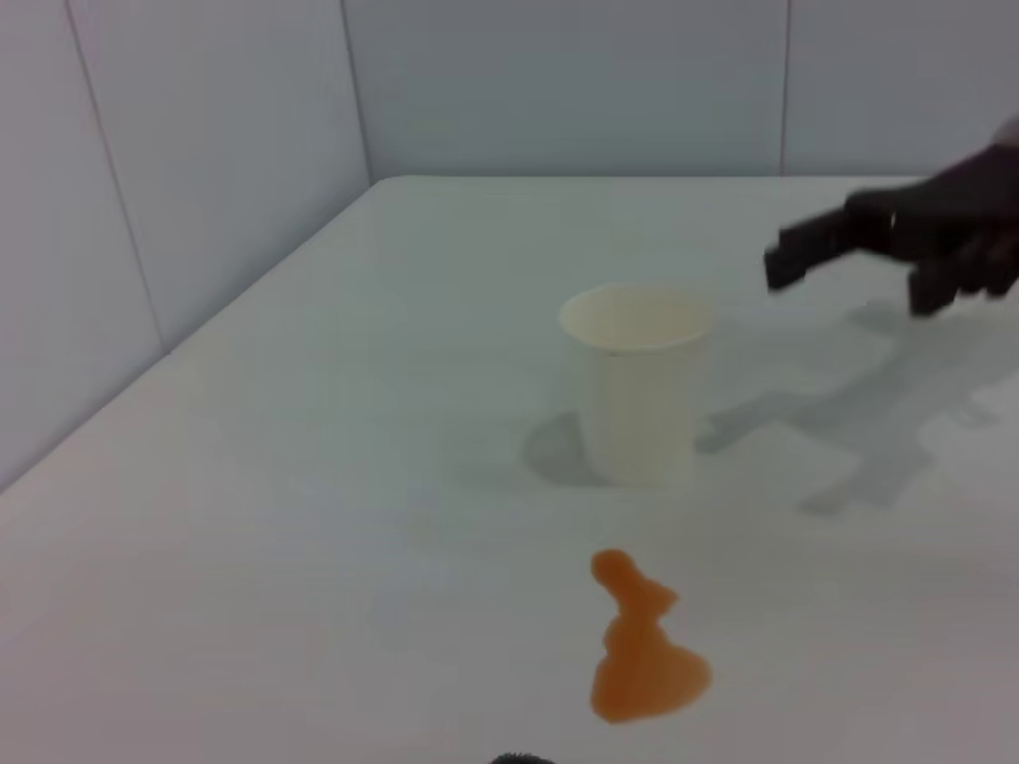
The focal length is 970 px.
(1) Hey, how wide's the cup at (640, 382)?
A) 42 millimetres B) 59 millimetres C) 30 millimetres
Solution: B)
